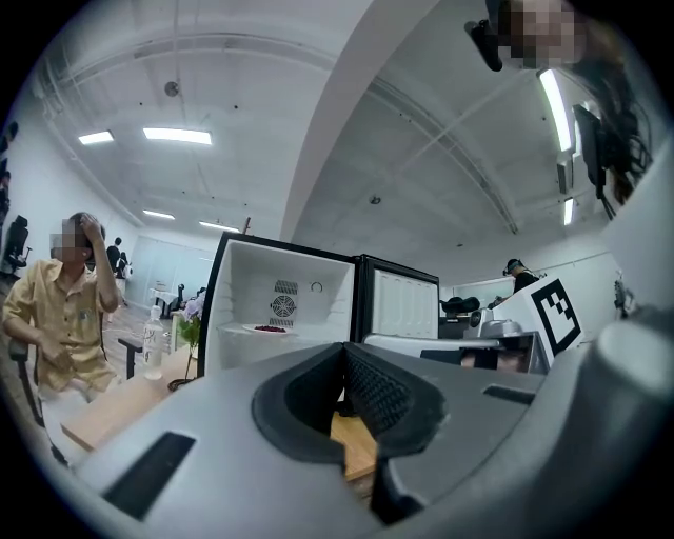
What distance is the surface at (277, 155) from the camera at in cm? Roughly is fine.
The camera is separated from the surface at (277, 155) by 239 cm.
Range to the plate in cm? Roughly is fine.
The distance between the lens and the plate is 40 cm.
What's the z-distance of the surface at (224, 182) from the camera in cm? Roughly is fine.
Seen from the camera, the surface at (224, 182) lies at a depth of 287 cm.
